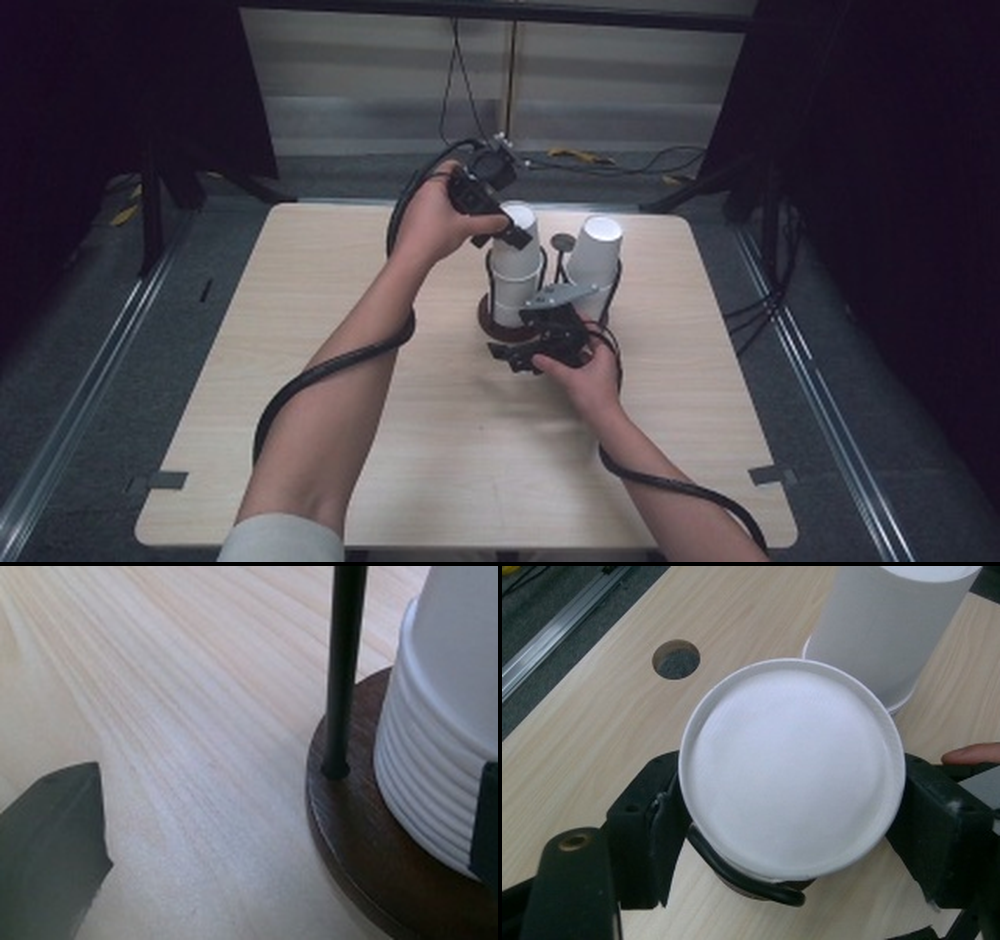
**Question:** Which has more distance from the camera: pixel <129, 860> or the dark wooden rack located at <399, 899>? Use a full sentence.
**Answer:** Between the dark wooden rack located at <399, 899> and pixel <129, 860>, the one lying at greater depth is pixel <129, 860>.

**Question:** Along the viewing direction, how far away is pixel <425, 804>, in meters? Use a full sentence.
**Answer:** Pixel <425, 804> has a depth from the camera of 0.12 meters.

**Question:** Find the depth of pixel <434, 631>. (Unit: meters) Use a full sentence.
**Answer:** In this image, the depth of pixel <434, 631> is roughly 0.10 meters.

**Question:** Can you measure pixel <404, 638> to pixel <441, 798>, in meters? Use a full sentence.
**Answer:** Going straight from pixel <404, 638> to pixel <441, 798> covers 0.04 meters.

**Question:** Is it pixel <79, 668> or pixel <319, 929> that's closer to the camera? Use a full sentence.
**Answer:** The nearer to the camera, of pixel <79, 668> and pixel <319, 929>, is pixel <319, 929>.

**Question:** How far from the dark wooden rack located at <399, 899> is pixel <319, 929>, in meters? Use a full sentence.
**Answer:** Taking depth into account, pixel <319, 929> and the dark wooden rack located at <399, 899> are 0.02 meters apart.

**Question:** How far is pixel <425, 804> from pixel <129, 860>, in meters? Use a full sentence.
**Answer:** Pixel <425, 804> and pixel <129, 860> are 0.09 meters apart.

